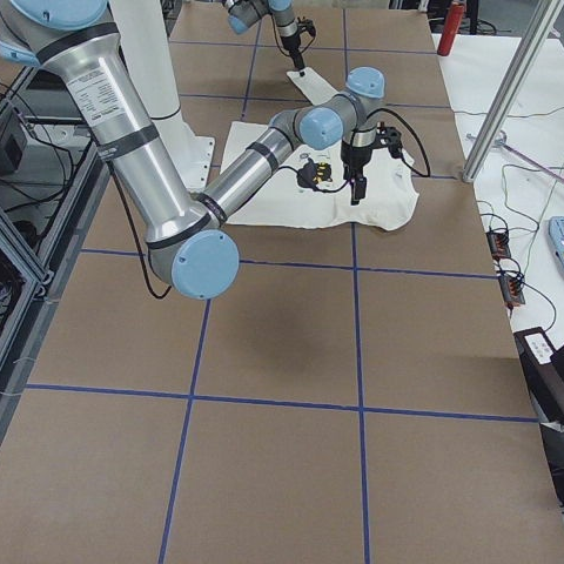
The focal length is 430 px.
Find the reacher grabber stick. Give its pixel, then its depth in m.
(502, 141), 1.696 m
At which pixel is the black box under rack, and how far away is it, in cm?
(1, 155), 240.7 cm
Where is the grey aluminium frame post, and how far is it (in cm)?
(507, 101), 118.4 cm
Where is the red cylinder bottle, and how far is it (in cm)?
(455, 18), 196.3 cm
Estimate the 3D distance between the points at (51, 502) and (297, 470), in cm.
51.3
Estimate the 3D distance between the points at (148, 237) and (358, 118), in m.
0.48
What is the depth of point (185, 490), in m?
0.91
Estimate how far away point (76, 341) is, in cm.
110.2
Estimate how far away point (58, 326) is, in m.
1.12
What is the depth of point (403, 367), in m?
1.06
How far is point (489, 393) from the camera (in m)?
1.03
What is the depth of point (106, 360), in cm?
107.2
